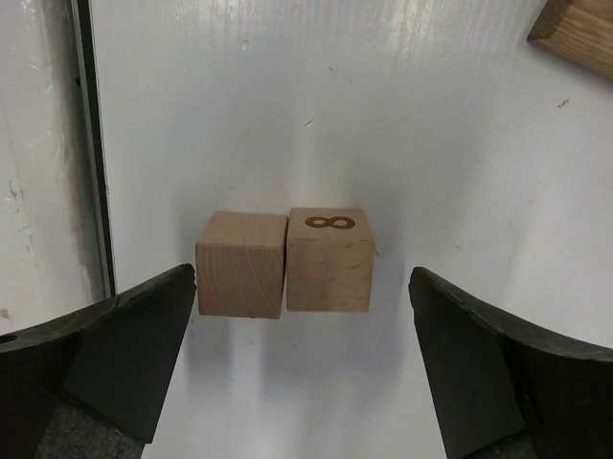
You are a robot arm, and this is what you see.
Between the spot at pixel [447, 341] and the spot at pixel [123, 75], the one that comes first in depth is the spot at pixel [447, 341].
The range from the camera to the figure eight at pixel [331, 261] is 5.0 inches.
From the lens, the cuboid at pixel [575, 33] is about 4.5 inches away.
From the camera's viewpoint, the closer of the spot at pixel [280, 331] and the spot at pixel [136, 188] is the spot at pixel [136, 188].
Of the spot at pixel [462, 374] and the spot at pixel [435, 34], the one with the larger depth is the spot at pixel [435, 34].
